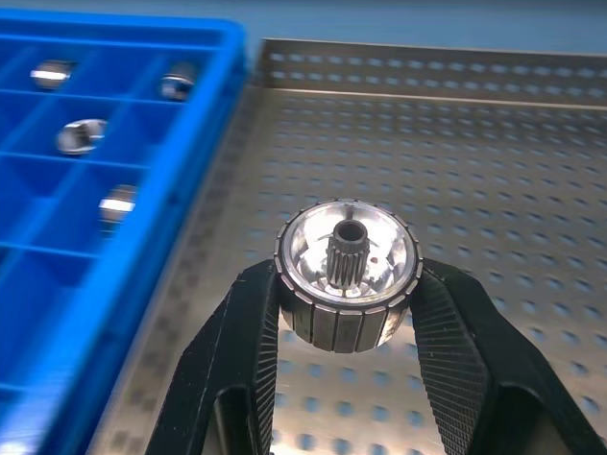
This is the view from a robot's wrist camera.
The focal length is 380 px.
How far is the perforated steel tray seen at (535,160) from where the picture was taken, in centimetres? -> 28.0 cm
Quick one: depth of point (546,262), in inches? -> 8.9 in
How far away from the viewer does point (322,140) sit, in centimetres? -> 29.2 cm
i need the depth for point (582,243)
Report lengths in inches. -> 9.2 in
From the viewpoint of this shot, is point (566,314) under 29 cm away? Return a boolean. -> True
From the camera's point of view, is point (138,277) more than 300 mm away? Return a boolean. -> False
